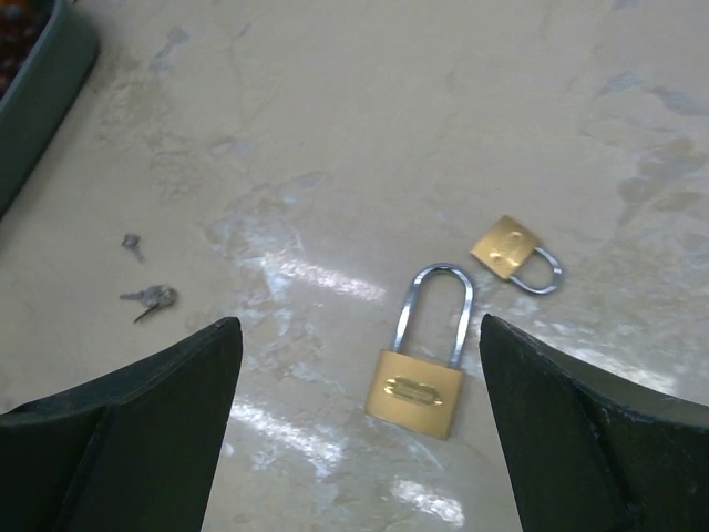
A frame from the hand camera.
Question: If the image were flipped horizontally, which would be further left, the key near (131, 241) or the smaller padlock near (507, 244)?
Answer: the smaller padlock

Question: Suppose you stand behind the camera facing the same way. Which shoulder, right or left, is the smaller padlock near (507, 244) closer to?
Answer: right

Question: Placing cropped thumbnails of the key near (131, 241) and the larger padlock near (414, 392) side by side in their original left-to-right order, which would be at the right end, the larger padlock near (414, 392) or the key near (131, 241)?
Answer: the larger padlock

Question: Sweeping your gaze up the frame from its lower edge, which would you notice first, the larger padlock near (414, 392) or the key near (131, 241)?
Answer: the larger padlock

